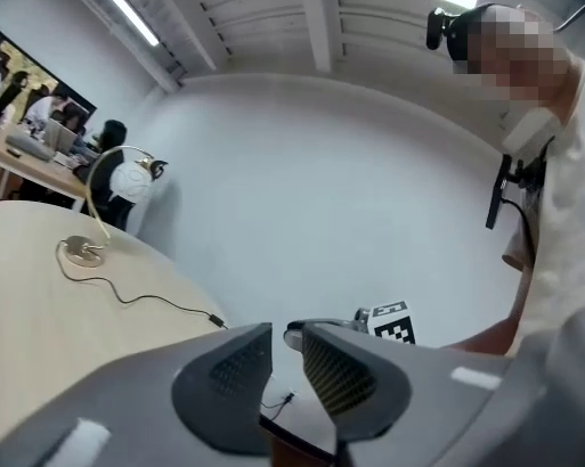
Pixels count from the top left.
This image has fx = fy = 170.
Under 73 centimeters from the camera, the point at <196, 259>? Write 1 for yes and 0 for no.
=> 0
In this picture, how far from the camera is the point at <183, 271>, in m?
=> 0.776 meters.
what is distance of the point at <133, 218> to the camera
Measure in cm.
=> 147.7 centimeters.
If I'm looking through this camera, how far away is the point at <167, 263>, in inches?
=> 28.8 inches.
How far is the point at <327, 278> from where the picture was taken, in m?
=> 0.960 meters.
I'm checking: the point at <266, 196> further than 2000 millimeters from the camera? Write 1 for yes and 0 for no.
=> 0
